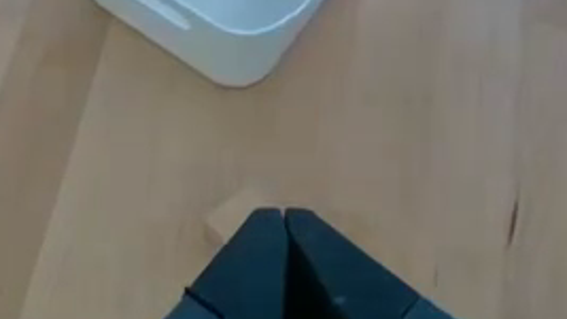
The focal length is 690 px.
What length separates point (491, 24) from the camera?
42.4 cm

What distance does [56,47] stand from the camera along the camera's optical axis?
0.39m

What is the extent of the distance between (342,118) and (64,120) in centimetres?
15.6

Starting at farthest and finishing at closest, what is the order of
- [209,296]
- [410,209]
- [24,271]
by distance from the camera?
[410,209], [24,271], [209,296]

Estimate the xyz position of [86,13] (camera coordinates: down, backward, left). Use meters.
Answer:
(-0.086, -0.394, 0.117)

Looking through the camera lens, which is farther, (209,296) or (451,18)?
(451,18)

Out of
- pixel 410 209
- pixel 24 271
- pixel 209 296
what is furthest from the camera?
pixel 410 209

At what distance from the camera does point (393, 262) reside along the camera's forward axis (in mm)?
369

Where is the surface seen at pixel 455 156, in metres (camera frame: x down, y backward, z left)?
(-0.002, -0.392, -0.094)

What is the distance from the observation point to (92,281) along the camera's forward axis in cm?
34.6

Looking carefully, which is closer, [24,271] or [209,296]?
[209,296]

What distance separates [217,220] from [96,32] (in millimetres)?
132

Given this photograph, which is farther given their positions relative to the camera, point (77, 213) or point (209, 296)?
point (77, 213)

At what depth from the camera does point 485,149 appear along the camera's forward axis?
0.40 metres

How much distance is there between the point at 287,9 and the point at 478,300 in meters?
0.19

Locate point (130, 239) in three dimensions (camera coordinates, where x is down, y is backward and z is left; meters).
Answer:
(0.041, -0.356, 0.080)

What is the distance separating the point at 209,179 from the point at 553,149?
19.4cm

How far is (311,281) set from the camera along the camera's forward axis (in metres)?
0.08

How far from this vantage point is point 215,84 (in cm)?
38.9

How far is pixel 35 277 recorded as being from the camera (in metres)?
0.34

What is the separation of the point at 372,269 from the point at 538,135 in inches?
13.63

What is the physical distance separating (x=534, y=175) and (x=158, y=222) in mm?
208

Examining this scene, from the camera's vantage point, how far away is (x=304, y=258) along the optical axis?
0.09 m
